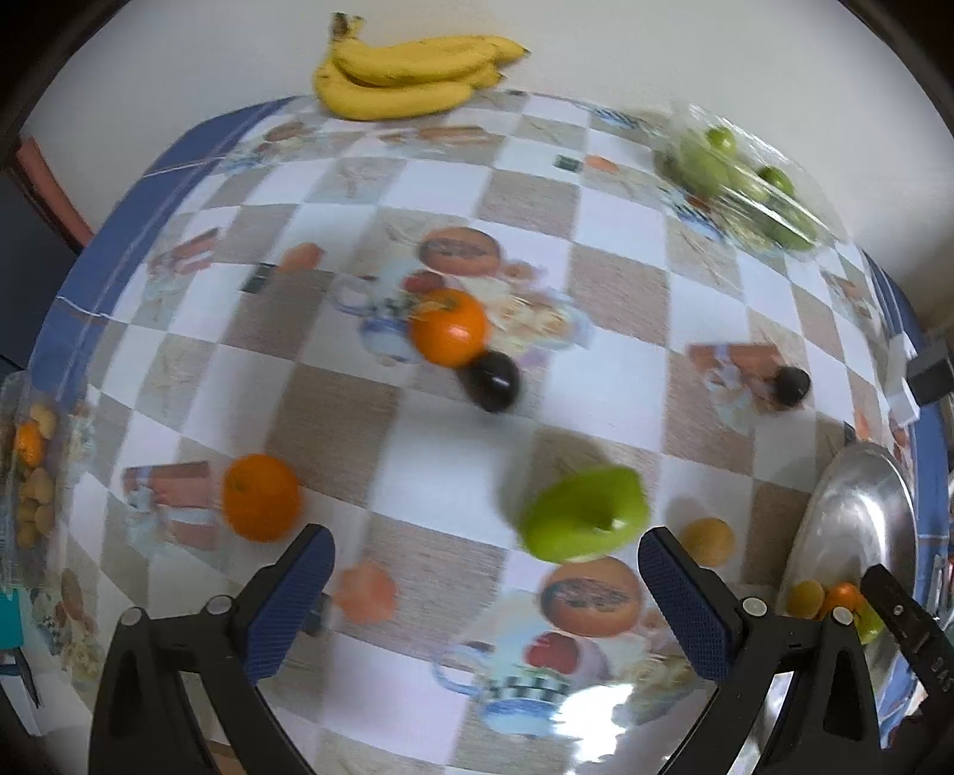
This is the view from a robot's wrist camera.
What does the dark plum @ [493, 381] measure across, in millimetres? 26 millimetres
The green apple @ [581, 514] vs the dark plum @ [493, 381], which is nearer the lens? the green apple
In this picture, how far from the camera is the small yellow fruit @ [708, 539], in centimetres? 13.9 centimetres
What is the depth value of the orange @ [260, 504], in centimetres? 12.8 centimetres
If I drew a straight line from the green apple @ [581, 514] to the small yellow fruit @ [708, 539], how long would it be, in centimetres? 6.9 centimetres
